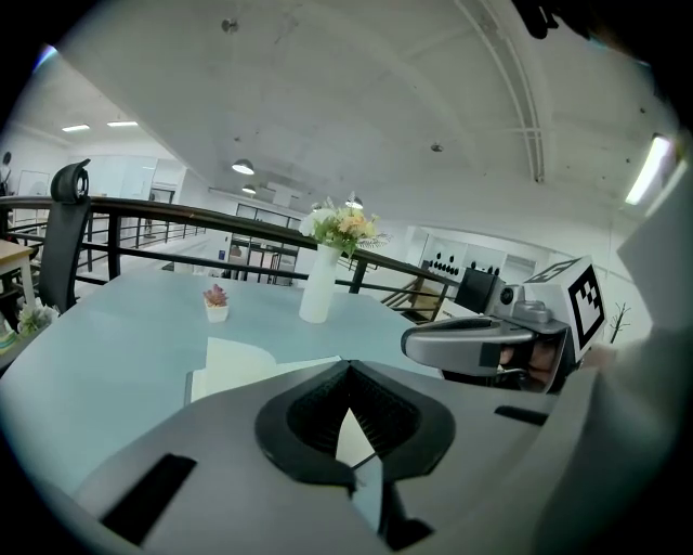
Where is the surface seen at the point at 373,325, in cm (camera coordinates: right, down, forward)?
(9.9, 18.2, 61.2)

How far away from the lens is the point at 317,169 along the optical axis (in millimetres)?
4519

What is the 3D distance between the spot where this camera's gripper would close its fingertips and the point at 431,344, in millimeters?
59

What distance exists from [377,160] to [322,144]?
1452 mm

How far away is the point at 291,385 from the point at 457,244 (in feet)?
20.403

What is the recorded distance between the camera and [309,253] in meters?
6.507

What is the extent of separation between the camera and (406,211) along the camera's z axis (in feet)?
14.140

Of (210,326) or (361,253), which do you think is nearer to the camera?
(210,326)

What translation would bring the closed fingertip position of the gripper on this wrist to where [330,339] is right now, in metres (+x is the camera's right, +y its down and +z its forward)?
(-0.054, 0.115, 0.323)

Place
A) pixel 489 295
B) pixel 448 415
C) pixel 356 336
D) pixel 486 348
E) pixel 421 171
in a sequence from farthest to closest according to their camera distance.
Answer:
pixel 421 171, pixel 489 295, pixel 356 336, pixel 486 348, pixel 448 415

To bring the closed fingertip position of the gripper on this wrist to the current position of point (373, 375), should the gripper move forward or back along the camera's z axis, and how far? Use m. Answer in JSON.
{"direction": "back", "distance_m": 0.023}

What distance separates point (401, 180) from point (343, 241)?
475.9 centimetres

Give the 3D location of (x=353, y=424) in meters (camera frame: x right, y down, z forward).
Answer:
(0.009, 0.221, 0.199)

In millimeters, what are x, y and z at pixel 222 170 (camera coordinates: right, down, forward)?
(-3999, -3463, 3907)

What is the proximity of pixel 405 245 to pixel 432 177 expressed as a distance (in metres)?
2.178

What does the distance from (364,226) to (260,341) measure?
366 mm

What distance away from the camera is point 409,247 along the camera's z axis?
506.0 centimetres

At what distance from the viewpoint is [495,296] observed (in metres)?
1.445

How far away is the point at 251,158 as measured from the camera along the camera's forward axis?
3843mm

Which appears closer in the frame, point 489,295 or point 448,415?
point 448,415

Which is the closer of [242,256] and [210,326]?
[210,326]

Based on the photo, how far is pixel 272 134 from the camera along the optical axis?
3.100 metres

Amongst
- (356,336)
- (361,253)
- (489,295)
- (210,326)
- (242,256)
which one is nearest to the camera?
(210,326)

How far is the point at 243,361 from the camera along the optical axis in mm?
259

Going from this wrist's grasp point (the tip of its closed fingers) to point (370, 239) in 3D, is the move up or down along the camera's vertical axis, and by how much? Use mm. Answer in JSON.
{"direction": "up", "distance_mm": 162}

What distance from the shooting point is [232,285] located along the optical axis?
546 mm

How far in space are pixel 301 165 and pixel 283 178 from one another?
116.4 centimetres
